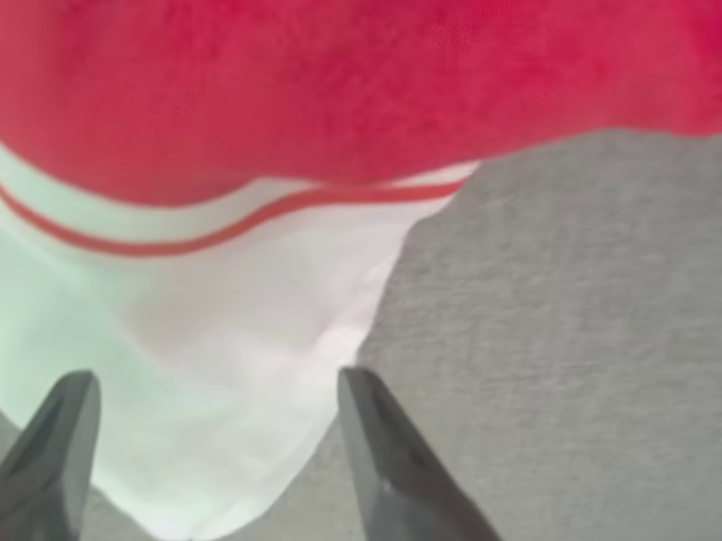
Query: From the camera's point of view, which is nearer: pixel (601, 294) or the white sleeve seen at (134, 353)?
A. the white sleeve seen at (134, 353)
B. pixel (601, 294)
Result: A
Query: closer to camera: pixel (129, 353) or pixel (718, 213)?
A. pixel (718, 213)
B. pixel (129, 353)
Result: B
Query: Quick sanity check: pixel (496, 166) more than 20 centimeters out from the camera?
A. No
B. Yes
Result: A
Query: What's the range from the camera to pixel (227, 464)?
A. 15.1 centimeters
B. 22.9 centimeters
C. 34.7 centimeters
Result: A
Query: How far does the camera sit from pixel (348, 344)?
A. 25.6 centimeters
B. 5.0 centimeters
C. 14.8 centimeters
D. 8.6 centimeters
Result: C
Query: Range to pixel (521, 360)?
A. 16.9 centimeters
B. 7.1 centimeters
C. 4.6 centimeters
D. 11.0 centimeters
Result: A
